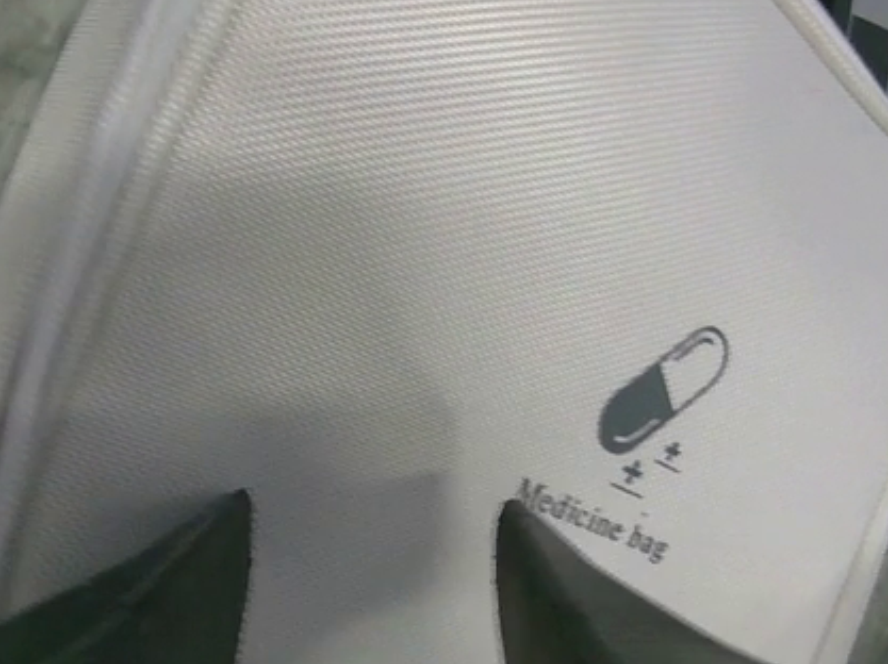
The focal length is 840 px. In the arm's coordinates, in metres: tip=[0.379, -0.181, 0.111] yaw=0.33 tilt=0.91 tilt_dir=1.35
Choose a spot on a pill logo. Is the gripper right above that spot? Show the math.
Pill logo: pixel (691, 367)
Spot straight below the gripper: (355, 507)
Offset right in the picture ≈ 0.084 m
Offset up in the picture ≈ 0.023 m
Picture right, in the arm's axes = (cos(yaw), sin(yaw)) = (cos(0.33), sin(0.33)) = (0.946, 0.324)
Picture up, in the arm's axes = (-sin(yaw), cos(yaw)) = (-0.324, 0.946)
Move = offset right · picture right + offset up · picture up = 0.084 · (0.946, 0.324) + 0.023 · (-0.324, 0.946) = (0.072, 0.049) m
New position = tip + move = (0.379, -0.181) + (0.072, 0.049) = (0.451, -0.132) m
Length of the move = √(0.072² + 0.049²) = 0.087 m
Lined up (within 0.02 m)? 0.087 ≥ 0.02, so no
